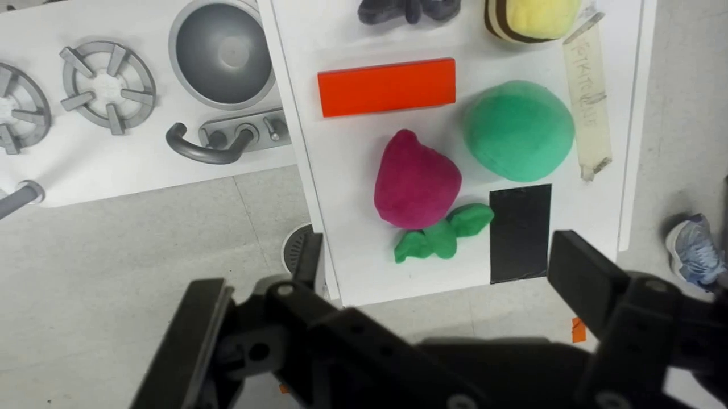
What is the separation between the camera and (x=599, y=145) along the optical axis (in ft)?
1.034

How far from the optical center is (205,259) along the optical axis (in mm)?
1280

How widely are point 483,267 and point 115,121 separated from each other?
589 mm

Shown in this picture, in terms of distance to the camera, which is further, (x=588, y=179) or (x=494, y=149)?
(x=588, y=179)

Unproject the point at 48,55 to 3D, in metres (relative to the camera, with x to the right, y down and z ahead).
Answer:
(-0.461, -0.219, 0.612)

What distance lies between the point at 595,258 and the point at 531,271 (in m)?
0.236

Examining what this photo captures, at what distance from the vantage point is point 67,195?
715 millimetres

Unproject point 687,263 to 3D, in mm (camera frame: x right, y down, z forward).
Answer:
(1013, 184, 1302)

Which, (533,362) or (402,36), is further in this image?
(402,36)

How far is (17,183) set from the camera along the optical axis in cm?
69.8

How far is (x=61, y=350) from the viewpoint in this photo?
141.1 centimetres

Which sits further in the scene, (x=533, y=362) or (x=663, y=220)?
(x=663, y=220)

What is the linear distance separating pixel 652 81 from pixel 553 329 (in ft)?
2.651

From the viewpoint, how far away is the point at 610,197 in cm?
33.3

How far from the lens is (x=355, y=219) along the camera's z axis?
0.329 m

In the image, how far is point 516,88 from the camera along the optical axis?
261 millimetres

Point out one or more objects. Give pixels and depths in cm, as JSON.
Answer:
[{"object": "sink", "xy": [219, 63], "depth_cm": 66.0}, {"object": "orange block", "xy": [387, 87], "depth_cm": 28.0}, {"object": "grey faucet", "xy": [213, 154], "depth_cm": 53.7}, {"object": "yellow toy", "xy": [540, 17], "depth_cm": 23.7}, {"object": "green ball", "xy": [520, 130], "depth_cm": 25.2}, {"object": "beetroot plushy", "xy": [417, 184], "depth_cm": 27.9}]

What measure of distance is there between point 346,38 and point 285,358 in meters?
0.223
